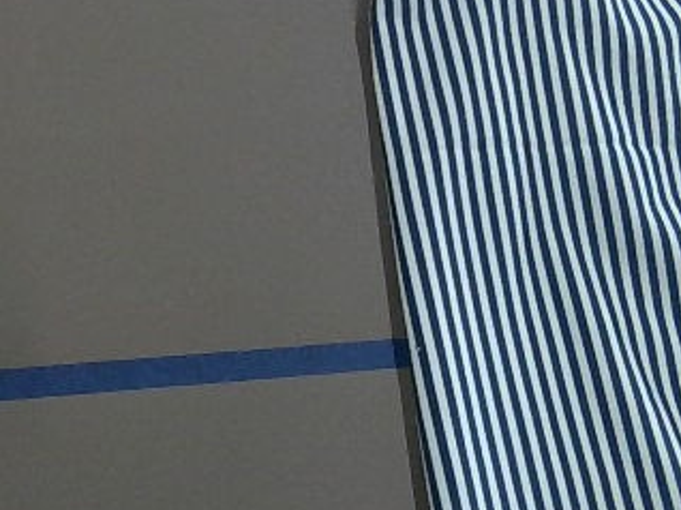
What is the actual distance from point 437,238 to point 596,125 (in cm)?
7.9

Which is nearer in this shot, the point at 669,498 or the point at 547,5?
the point at 669,498

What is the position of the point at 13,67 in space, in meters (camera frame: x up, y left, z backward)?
(0.065, 0.114, -0.339)

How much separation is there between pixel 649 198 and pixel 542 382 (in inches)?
3.22

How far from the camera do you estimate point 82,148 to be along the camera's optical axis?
33.7 cm

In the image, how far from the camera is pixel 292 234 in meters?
0.346

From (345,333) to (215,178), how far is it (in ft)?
0.229

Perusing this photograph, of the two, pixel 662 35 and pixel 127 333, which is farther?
pixel 662 35

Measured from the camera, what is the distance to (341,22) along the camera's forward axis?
37.0 cm

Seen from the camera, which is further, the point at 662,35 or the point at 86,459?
the point at 662,35

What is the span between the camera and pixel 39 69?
1.117 feet

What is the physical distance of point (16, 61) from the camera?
0.339 meters

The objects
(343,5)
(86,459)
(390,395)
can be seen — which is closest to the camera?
(86,459)

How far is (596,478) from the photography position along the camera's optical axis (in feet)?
1.140

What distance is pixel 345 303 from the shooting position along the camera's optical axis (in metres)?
0.344

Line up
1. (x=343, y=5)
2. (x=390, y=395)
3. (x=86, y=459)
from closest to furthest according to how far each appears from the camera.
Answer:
(x=86, y=459) → (x=390, y=395) → (x=343, y=5)

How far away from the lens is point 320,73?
36.3cm

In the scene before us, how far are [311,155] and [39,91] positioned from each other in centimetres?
9.8

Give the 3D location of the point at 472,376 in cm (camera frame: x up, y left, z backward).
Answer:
(-4.1, -4.4, -34.6)

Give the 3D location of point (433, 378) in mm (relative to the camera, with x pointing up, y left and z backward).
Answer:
(-41, -31, -343)

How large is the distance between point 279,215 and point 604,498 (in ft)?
0.476

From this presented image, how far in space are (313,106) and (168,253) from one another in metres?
0.076

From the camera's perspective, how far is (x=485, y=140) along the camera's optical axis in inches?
14.51
